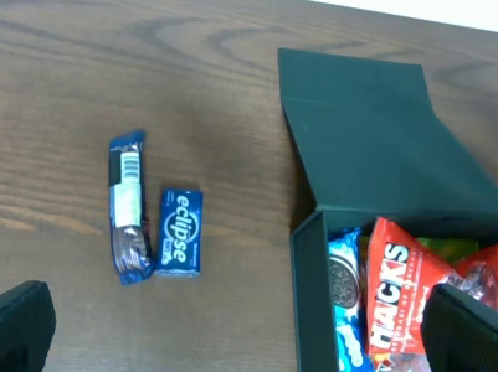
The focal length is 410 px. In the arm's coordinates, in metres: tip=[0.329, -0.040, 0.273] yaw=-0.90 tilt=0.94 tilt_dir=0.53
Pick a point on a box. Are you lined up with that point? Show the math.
Box: at (385, 165)
Going straight down, the gripper lands at: (170, 349)
Gap right in the image ≈ 0.194 m
Gap up in the image ≈ 0.166 m
Image right, in the arm's axes = (cos(yaw), sin(yaw)) = (cos(-0.90), sin(-0.90)) = (0.622, -0.783)
Image up, in the arm's axes = (-sin(yaw), cos(yaw)) = (0.783, 0.622)
Move = gap right × image right + gap up × image up = 0.194 × (0.622, -0.783) + 0.166 × (0.783, 0.622) = (0.251, -0.049) m
Target = tip + move = (0.329, -0.040) + (0.251, -0.049) = (0.580, -0.089) m
Distance to move = √(0.251² + (-0.049)²) = 0.256 m
Lined up (within 0.02 m)? 0.256 ≥ 0.02, so no
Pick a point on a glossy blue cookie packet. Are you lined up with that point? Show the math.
Glossy blue cookie packet: at (349, 289)
Going straight down, the gripper lands at: (170, 349)
Gap right in the image ≈ 0.145 m
Gap up in the image ≈ 0.047 m
Image right, in the arm's axes = (cos(yaw), sin(yaw)) = (cos(-0.90), sin(-0.90)) = (0.622, -0.783)
Image up, in the arm's axes = (-sin(yaw), cos(yaw)) = (0.783, 0.622)
Move = gap right × image right + gap up × image up = 0.145 × (0.622, -0.783) + 0.047 × (0.783, 0.622) = (0.127, -0.084) m
Target = tip + move = (0.329, -0.040) + (0.127, -0.084) = (0.456, -0.124) m
Distance to move = √(0.127² + (-0.084)²) = 0.152 m
Lined up (within 0.02 m)? 0.152 ≥ 0.02, so no
